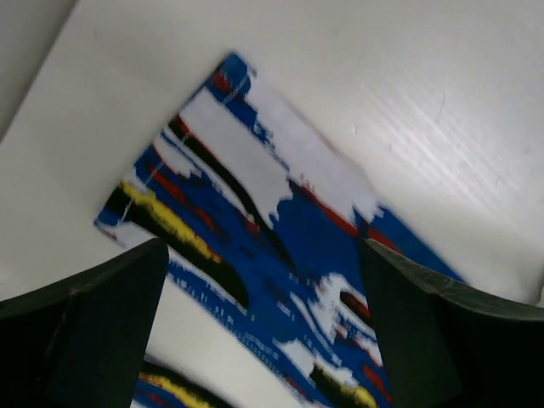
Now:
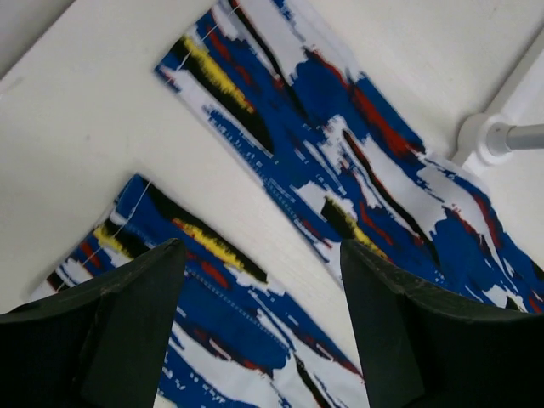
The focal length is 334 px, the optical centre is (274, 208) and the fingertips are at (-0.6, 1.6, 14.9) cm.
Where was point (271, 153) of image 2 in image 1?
[245, 308]
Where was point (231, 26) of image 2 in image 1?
[183, 160]
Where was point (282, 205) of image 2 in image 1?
[262, 359]
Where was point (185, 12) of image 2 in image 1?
[121, 152]
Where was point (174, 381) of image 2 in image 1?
out of view
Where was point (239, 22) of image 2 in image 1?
[192, 154]
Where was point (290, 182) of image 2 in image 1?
[272, 335]
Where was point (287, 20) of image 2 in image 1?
[263, 143]
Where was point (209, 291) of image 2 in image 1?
out of view
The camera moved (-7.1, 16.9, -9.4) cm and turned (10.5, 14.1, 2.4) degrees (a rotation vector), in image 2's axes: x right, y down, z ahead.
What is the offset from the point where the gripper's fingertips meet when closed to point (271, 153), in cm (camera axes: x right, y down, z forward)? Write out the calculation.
In image 1: (245, 308)
Lens distortion: small
Without the rotation = (245, 308) rotated by (-10.5, -14.1, -2.4) degrees = (159, 391)
Disparity in y = 391 − 153 = 238 px
Pixels from centre = 391 − 208 = 183 px
Depth = (focal length × move down − pixels from centre × move ahead) / disparity = (334 × 16.9 − 183 × (-9.4)) / 238 = (5644.6 − (-1720.2)) / 238 = 7364.8 / 238 = 30.9 cm
Right of the camera = (x − centre x) × depth / focal length = (271 − 274) × 30.9 / 334 = -0.3 cm
Down from the camera = (y − centre y) × depth / focal length = (153 − 208) × 30.9 / 334 = -5.1 cm
From the fingertips = (right, down, depth) − fingertips = (-0.3, -5.1, 30.9) − (-0.6, 1.6, 14.9) = (0.3, -6.7, 16.0) cm
Between the fingers? no
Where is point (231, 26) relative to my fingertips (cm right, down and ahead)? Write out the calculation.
In image 1: (183, 160)
Lens distortion: small
Without the rotation = (183, 160) rotated by (-10.5, -14.1, -2.4) degrees = (87, 226)
Disparity in y = 226 − 26 = 200 px
Pixels from centre = 226 − 208 = 18 px
Depth = (focal length × move down − pixels from centre × move ahead) / disparity = (334 × 16.9 − 18 × (-9.4)) / 200 = (5644.6 − (-169.2)) / 200 = 5813.8 / 200 = 29.1 cm
Right of the camera ≈ -3.8 cm
Down from the camera ≈ -16.0 cm
From the fingertips = (right, down, depth) − fingertips = (-3.8, -16.0, 29.1) − (-0.6, 1.6, 14.9) = (-3.2, -17.6, 14.2) cm
Between the fingers? no
